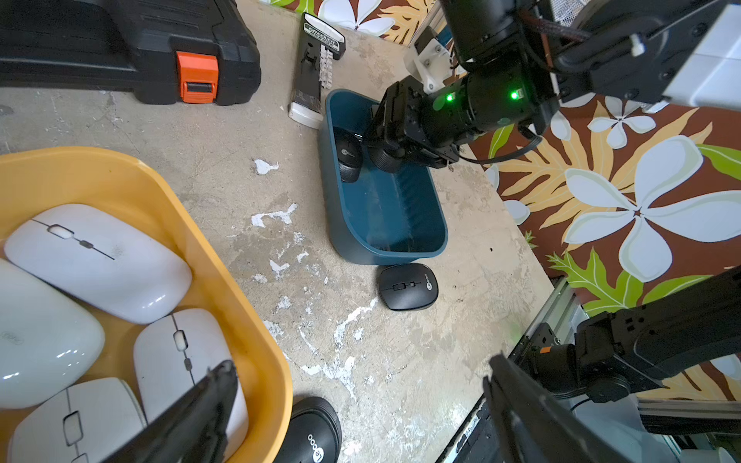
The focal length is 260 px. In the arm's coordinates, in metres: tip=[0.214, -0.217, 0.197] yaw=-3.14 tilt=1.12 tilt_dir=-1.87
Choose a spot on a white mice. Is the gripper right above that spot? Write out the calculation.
White mice: pixel (75, 246)
Going straight down, the gripper lands at: (277, 388)
Gap right in the image ≈ -0.151 m
Gap up in the image ≈ 0.080 m
Image right, in the arm's axes = (cos(yaw), sin(yaw)) = (cos(-3.14), sin(-3.14)) = (-1.000, -0.002)
Image up, in the arm's axes = (-sin(yaw), cos(yaw)) = (0.002, -1.000)
Move = gap right * image right + gap up * image up = -0.151 * (-1.000, -0.002) + 0.080 * (0.002, -1.000) = (0.151, -0.080) m
New position = tip + move = (0.214, -0.217) + (0.151, -0.080) = (0.365, -0.297) m
Length of the move = sqrt(0.151^2 + (-0.080)^2) = 0.171 m
Lined up (within 0.02 m)? 0.171 >= 0.02, so no
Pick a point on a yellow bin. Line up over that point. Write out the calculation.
Yellow bin: pixel (104, 179)
Going straight down, the gripper lands at: (277, 388)
Gap right in the image ≈ -0.154 m
Gap up in the image ≈ 0.130 m
Image right, in the arm's axes = (cos(yaw), sin(yaw)) = (cos(-3.14), sin(-3.14)) = (-1.000, -0.002)
Image up, in the arm's axes = (-sin(yaw), cos(yaw)) = (0.002, -1.000)
Move = gap right * image right + gap up * image up = -0.154 * (-1.000, -0.002) + 0.130 * (0.002, -1.000) = (0.154, -0.130) m
New position = tip + move = (0.214, -0.217) + (0.154, -0.130) = (0.368, -0.347) m
Length of the move = sqrt(0.154^2 + (-0.130)^2) = 0.202 m
Already lined up (within 0.02 m)? 0.202 >= 0.02, so no
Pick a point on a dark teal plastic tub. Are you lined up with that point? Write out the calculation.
Dark teal plastic tub: pixel (384, 213)
Going straight down, the gripper lands at: (277, 388)
Gap right in the image ≈ 0.138 m
Gap up in the image ≈ 0.227 m
Image right, in the arm's axes = (cos(yaw), sin(yaw)) = (cos(-3.14), sin(-3.14)) = (-1.000, -0.002)
Image up, in the arm's axes = (-sin(yaw), cos(yaw)) = (0.002, -1.000)
Move = gap right * image right + gap up * image up = 0.138 * (-1.000, -0.002) + 0.227 * (0.002, -1.000) = (-0.138, -0.227) m
New position = tip + move = (0.214, -0.217) + (-0.138, -0.227) = (0.076, -0.444) m
Length of the move = sqrt((-0.138)^2 + (-0.227)^2) = 0.266 m
Lined up (within 0.02 m)? 0.266 >= 0.02, so no
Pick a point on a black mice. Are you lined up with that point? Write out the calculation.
Black mice: pixel (407, 282)
Going straight down, the gripper lands at: (277, 388)
Gap right in the image ≈ 0.156 m
Gap up in the image ≈ 0.117 m
Image right, in the arm's axes = (cos(yaw), sin(yaw)) = (cos(-3.14), sin(-3.14)) = (-1.000, -0.002)
Image up, in the arm's axes = (-sin(yaw), cos(yaw)) = (0.002, -1.000)
Move = gap right * image right + gap up * image up = 0.156 * (-1.000, -0.002) + 0.117 * (0.002, -1.000) = (-0.156, -0.117) m
New position = tip + move = (0.214, -0.217) + (-0.156, -0.117) = (0.058, -0.334) m
Length of the move = sqrt((-0.156)^2 + (-0.117)^2) = 0.195 m
Lined up (within 0.02 m)? 0.195 >= 0.02, so no
